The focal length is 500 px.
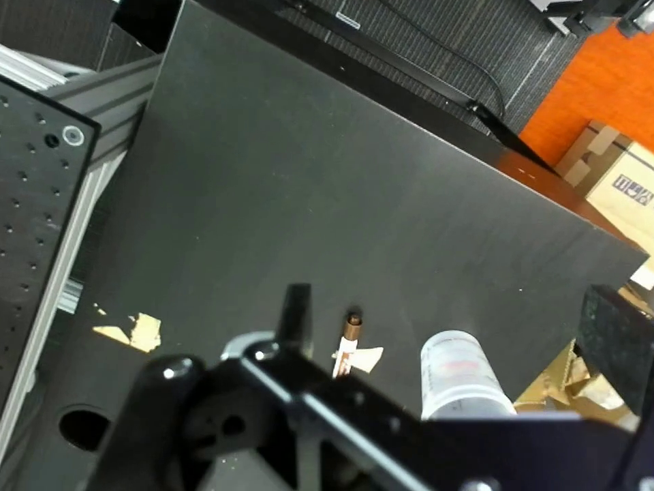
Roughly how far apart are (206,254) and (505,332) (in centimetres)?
33.2

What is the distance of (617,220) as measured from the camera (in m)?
1.046

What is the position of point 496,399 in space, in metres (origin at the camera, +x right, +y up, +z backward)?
(0.155, -0.140, -0.447)

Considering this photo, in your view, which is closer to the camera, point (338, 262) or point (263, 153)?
point (263, 153)

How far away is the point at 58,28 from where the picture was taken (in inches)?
42.56

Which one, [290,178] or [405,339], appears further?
[405,339]

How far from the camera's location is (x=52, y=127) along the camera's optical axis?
0.376 meters

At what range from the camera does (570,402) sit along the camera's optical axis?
1.159 m

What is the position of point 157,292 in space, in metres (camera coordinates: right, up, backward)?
(-0.179, -0.050, -0.540)

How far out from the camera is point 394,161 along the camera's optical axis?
1.513 feet

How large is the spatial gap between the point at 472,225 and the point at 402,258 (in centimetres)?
7.7

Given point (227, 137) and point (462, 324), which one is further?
point (462, 324)

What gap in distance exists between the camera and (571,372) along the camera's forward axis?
1.109 meters

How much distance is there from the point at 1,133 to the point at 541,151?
111.6 centimetres

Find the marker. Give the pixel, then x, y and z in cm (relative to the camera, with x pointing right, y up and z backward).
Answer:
(347,347), at (2.2, -11.1, -54.3)

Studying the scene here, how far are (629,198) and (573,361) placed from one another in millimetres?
375

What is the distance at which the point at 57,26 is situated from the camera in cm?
108.0

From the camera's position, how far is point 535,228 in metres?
0.485
